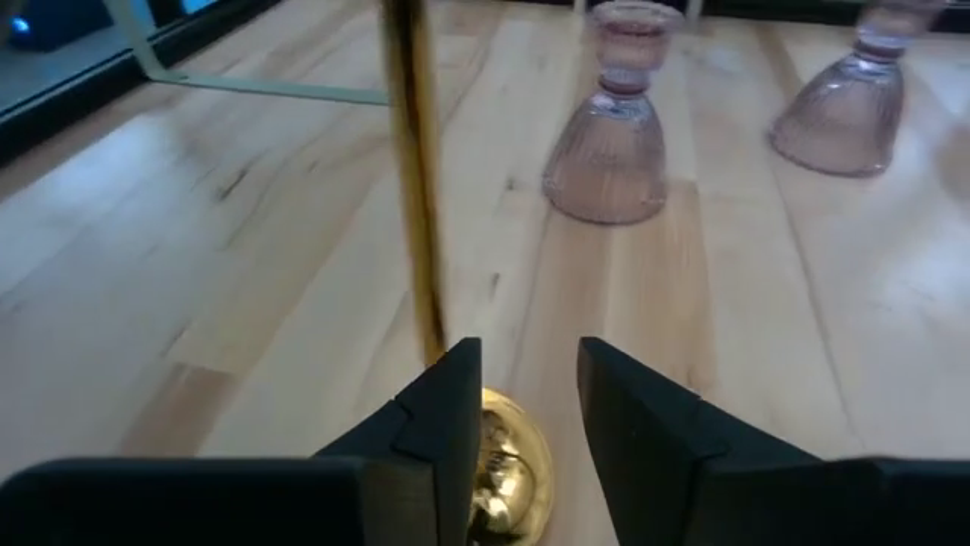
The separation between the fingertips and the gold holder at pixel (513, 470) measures 6.1 cm.
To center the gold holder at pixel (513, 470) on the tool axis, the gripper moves 0.2 cm to the left and 5.4 cm down.
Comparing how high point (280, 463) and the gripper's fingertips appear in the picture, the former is lower.
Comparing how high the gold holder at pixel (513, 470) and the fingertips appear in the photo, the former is lower.
